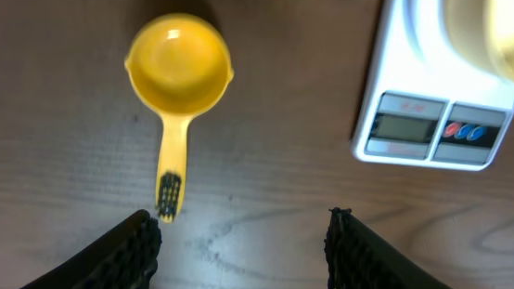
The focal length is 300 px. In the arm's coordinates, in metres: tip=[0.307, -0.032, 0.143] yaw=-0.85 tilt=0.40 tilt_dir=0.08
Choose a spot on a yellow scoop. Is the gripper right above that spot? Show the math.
Yellow scoop: at (177, 61)
Where the gripper would land: (199, 141)
Offset right in the image ≈ -0.016 m
Offset up in the image ≈ 0.061 m
Image right, in the arm's axes = (cos(yaw), sin(yaw)) = (cos(-0.85), sin(-0.85)) = (0.660, -0.751)
Image up, in the arm's axes = (-sin(yaw), cos(yaw)) = (0.751, 0.660)
Move = offset right × image right + offset up × image up = -0.016 × (0.660, -0.751) + 0.061 × (0.751, 0.660) = (0.035, 0.052) m
Goal = tip + move = (0.307, -0.032) + (0.035, 0.052) = (0.342, 0.020) m
Distance to move = √(0.035² + 0.052²) = 0.063 m
Lined up (within 0.02 m)? 0.063 ≥ 0.02, so no
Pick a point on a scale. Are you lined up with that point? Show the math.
Scale: at (440, 106)
Where the gripper would land: (199, 141)
Offset right in the image ≈ 0.203 m
Offset up in the image ≈ 0.028 m
Image right, in the arm's axes = (cos(yaw), sin(yaw)) = (cos(-0.85), sin(-0.85)) = (0.660, -0.751)
Image up, in the arm's axes = (-sin(yaw), cos(yaw)) = (0.751, 0.660)
Move = offset right × image right + offset up × image up = 0.203 × (0.660, -0.751) + 0.028 × (0.751, 0.660) = (0.155, -0.134) m
Goal = tip + move = (0.307, -0.032) + (0.155, -0.134) = (0.462, -0.166) m
Distance to move = √(0.155² + (-0.134)²) = 0.205 m
Lined up (within 0.02 m)? 0.205 ≥ 0.02, so no
